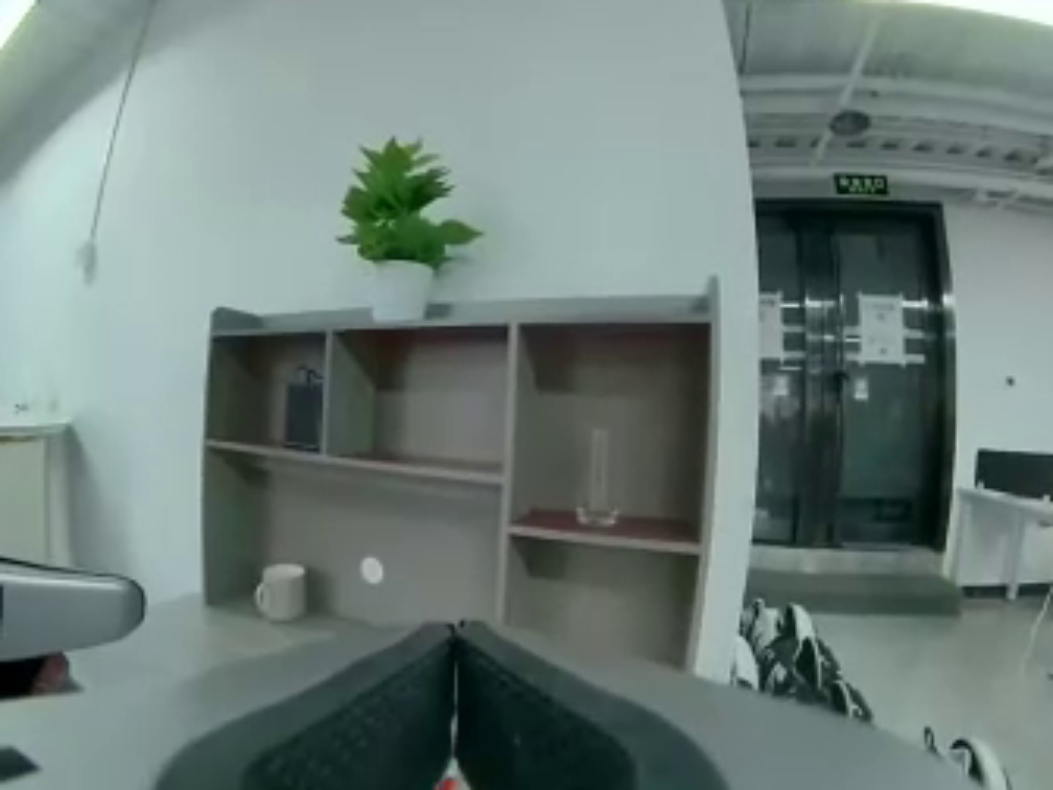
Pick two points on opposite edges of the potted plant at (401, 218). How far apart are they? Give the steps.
True span ~ 22.4 cm
Edge pixels: (368, 149), (432, 282)
Span in pixels = sqrt((432 - 368)**2 + (282 - 149)**2) = 148 px
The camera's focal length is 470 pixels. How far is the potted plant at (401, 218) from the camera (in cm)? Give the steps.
Distance from the camera = focal length * true span / span in pixels = 470 * 22.4 / 148 = 71.1 cm
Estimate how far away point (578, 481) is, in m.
0.71
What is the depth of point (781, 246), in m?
2.92
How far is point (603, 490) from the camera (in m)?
0.62
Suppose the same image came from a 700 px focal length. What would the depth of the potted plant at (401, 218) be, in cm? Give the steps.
Distance from the camera = focal length * true span / span in pixels = 700 * 22.4 / 148 = 105.9 cm
